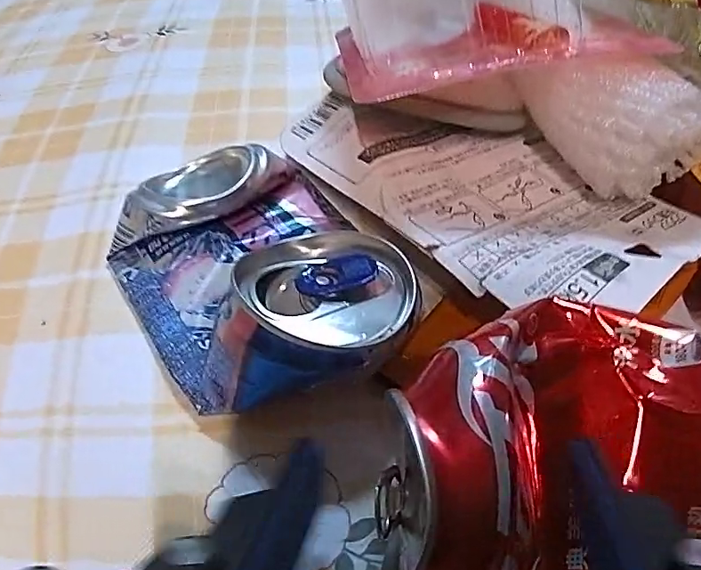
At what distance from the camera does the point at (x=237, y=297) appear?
0.144m.
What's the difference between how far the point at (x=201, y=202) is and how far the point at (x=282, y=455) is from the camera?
0.036m.
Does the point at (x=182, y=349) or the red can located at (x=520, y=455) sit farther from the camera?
The point at (x=182, y=349).
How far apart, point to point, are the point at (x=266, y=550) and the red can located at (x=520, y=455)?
0.053m.
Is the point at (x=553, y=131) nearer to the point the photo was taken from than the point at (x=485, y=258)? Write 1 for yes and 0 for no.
0
